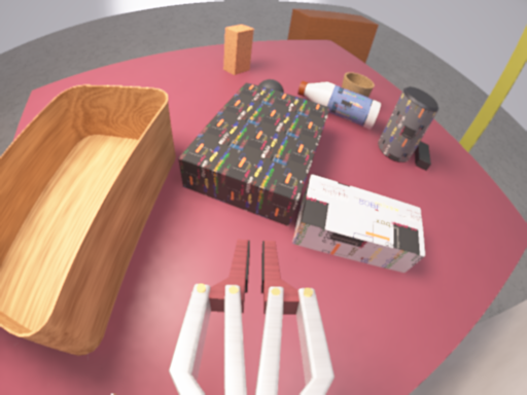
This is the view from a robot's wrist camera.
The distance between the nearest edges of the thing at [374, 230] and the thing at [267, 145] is 0.5 centimetres.
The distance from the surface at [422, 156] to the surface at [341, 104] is 17.6 centimetres.
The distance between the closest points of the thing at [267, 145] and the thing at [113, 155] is 2.8 centimetres.
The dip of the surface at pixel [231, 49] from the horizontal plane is 89°.
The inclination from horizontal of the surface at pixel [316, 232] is 90°.
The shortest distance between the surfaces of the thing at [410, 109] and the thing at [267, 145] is 10.5 centimetres.
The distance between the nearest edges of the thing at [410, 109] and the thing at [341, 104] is 2.3 centimetres.
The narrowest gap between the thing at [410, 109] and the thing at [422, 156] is 1.3 centimetres.
